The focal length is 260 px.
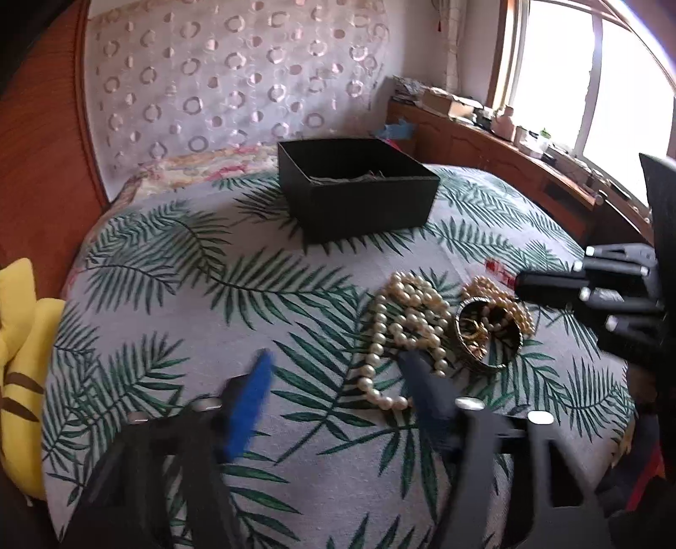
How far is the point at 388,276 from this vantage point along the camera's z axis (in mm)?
200

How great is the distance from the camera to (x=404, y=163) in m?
0.254

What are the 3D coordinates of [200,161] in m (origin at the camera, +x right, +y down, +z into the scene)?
(-0.691, -0.637, 1.065)

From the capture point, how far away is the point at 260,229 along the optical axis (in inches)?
9.04

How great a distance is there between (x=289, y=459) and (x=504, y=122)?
6.176 feet

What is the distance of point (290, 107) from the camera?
64.19 inches

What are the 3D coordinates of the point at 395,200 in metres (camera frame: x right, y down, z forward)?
(0.050, -0.076, 0.214)

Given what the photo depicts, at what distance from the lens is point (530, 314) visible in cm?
17.9

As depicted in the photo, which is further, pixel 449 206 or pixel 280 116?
pixel 280 116

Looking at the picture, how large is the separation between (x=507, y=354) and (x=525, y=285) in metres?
0.056

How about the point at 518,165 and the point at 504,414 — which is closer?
the point at 504,414

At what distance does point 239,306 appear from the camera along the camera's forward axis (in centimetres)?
16.9

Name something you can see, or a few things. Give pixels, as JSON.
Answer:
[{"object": "pearl necklace", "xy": [402, 325]}, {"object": "bangle", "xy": [490, 334]}]

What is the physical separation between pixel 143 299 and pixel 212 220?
11.0 centimetres

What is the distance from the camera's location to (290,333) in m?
0.159

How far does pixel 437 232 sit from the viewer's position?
0.817ft

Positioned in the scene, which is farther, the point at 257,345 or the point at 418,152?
the point at 418,152

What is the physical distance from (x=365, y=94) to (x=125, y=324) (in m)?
2.273
